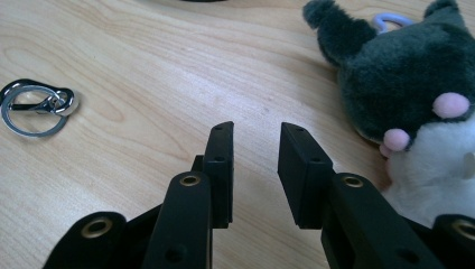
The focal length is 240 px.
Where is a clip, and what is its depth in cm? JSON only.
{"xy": [59, 103], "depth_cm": 14.1}
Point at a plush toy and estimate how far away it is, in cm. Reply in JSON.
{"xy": [406, 66], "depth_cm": 10.5}
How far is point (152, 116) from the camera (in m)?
0.147
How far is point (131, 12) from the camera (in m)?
0.175
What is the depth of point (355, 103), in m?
0.119
